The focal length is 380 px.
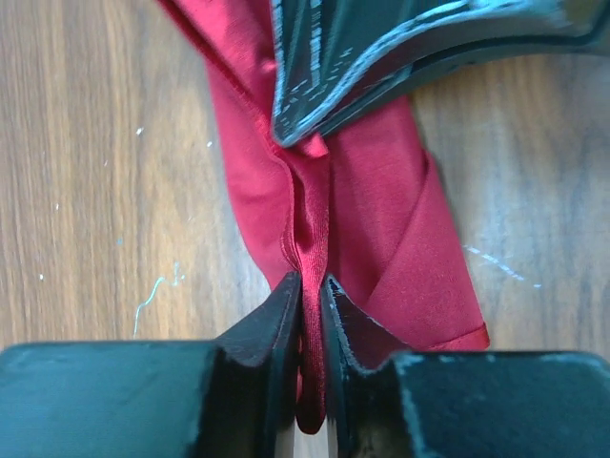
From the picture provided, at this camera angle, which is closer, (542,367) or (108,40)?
(542,367)

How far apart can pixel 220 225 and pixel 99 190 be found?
0.281 ft

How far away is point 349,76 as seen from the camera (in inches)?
4.69

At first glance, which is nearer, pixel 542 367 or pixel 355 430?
pixel 542 367

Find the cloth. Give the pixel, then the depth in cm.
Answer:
(391, 218), 16.5 cm

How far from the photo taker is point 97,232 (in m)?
0.23

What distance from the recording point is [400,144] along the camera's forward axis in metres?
0.16

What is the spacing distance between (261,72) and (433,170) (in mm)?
83

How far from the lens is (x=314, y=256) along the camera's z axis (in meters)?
0.13

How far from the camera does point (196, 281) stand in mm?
206

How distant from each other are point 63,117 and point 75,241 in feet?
0.25

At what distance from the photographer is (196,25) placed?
161 millimetres

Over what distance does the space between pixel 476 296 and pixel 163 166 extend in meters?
0.17

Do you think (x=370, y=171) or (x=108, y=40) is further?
(x=108, y=40)

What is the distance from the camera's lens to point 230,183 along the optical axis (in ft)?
0.58

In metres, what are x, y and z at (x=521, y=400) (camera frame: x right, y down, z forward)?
(0.017, 0.014, 0.031)

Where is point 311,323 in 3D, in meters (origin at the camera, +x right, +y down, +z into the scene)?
(0.000, 0.029, 0.123)

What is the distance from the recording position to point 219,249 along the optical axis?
200mm
